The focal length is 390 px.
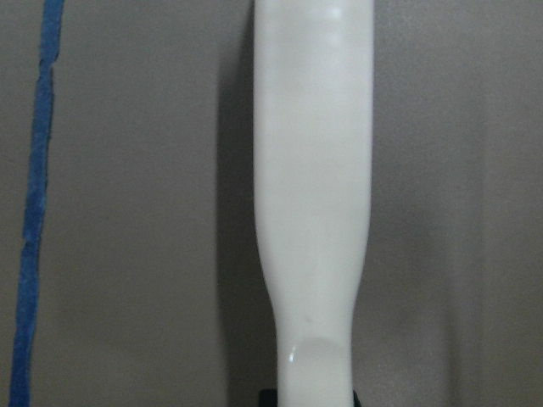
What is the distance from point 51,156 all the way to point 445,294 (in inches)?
7.88

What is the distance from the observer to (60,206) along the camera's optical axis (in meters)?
0.187

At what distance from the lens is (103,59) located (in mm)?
190

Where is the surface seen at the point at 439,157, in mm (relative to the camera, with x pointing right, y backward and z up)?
(80, -189, 22)

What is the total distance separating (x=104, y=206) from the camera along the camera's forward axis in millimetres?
188

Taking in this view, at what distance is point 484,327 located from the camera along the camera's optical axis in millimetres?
186

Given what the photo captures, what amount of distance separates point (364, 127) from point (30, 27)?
0.173m

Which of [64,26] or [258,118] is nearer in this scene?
[258,118]

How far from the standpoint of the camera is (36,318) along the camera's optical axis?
185 mm

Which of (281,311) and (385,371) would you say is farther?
(385,371)

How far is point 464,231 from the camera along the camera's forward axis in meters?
0.188

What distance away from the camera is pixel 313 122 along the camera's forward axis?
0.118 meters

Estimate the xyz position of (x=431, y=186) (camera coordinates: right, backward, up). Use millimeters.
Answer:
(76, -189, 7)

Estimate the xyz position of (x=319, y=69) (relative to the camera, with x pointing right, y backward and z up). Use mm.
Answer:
(14, -119, 40)

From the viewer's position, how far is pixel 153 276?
18.6 centimetres

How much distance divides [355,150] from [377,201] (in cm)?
7.3

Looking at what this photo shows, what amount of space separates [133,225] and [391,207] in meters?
0.124

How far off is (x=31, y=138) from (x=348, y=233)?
0.525 feet

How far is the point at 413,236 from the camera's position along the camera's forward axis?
0.616 feet

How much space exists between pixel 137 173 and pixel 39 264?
0.208ft
